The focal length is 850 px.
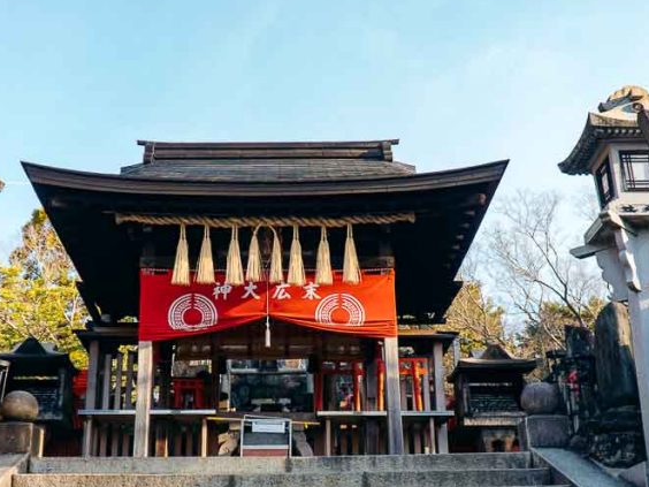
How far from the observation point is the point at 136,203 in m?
12.3

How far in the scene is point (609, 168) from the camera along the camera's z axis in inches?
380

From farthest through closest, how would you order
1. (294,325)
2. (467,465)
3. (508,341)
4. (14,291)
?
(508,341) > (14,291) > (294,325) > (467,465)

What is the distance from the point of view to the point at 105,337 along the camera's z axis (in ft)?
44.9

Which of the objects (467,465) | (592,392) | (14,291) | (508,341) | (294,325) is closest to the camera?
(467,465)

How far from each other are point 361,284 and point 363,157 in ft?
16.5

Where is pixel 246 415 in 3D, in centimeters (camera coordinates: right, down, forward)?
(-108, 237, 1170)

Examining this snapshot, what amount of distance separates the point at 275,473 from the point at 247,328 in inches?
224

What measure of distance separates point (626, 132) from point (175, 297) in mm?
6540

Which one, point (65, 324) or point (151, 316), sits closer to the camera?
point (151, 316)

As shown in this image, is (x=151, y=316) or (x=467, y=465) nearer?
(x=467, y=465)

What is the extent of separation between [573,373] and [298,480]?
5.53 meters

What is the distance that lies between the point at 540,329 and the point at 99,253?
66.0ft

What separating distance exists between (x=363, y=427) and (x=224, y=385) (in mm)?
3944

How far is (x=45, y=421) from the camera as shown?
46.8ft

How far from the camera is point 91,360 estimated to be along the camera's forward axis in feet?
44.3

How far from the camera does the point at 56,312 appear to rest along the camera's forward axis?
86.4 feet

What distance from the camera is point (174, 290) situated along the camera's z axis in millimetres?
12497

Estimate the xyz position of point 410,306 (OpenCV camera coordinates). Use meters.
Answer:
(1.76, 1.31, 17.78)

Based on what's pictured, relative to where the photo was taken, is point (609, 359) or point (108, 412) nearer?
point (609, 359)

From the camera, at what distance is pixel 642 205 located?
9.37 m

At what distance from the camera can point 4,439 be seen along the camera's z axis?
9087 millimetres

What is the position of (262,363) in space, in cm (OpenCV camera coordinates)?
(-137, 265, 1873)
